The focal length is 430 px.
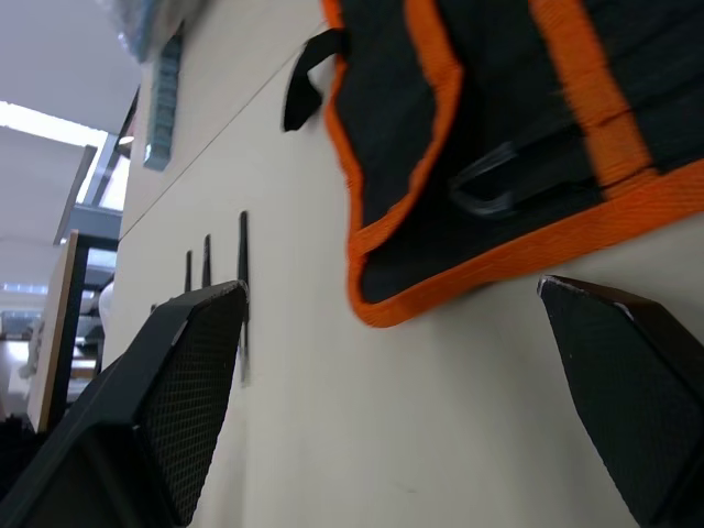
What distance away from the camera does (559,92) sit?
0.102 m

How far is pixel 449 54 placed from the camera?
0.131 m

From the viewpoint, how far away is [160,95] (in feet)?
1.598

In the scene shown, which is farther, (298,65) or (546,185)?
(298,65)

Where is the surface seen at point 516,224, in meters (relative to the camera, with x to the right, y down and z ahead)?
(0.041, -0.009, 0.108)

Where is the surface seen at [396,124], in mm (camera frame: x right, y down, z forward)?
(15, -47, 148)

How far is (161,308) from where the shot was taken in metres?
0.073

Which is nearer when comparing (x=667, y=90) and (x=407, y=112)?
(x=667, y=90)

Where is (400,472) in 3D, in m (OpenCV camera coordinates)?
(0.016, 0.068, 0.139)

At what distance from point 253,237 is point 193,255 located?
109mm

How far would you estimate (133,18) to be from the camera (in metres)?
0.396

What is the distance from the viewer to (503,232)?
0.363ft

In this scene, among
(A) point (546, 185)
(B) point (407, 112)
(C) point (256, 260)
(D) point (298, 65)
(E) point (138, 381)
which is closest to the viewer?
(E) point (138, 381)

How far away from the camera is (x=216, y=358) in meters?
0.080

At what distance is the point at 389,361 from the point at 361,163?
7.4cm

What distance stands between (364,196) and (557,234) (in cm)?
7.4

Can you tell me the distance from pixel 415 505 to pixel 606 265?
90 millimetres

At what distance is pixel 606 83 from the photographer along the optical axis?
9.4 cm

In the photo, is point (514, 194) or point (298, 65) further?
point (298, 65)

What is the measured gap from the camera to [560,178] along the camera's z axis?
0.325ft

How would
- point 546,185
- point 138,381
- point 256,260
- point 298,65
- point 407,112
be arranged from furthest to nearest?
point 256,260, point 298,65, point 407,112, point 546,185, point 138,381

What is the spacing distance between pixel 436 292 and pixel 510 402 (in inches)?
1.43
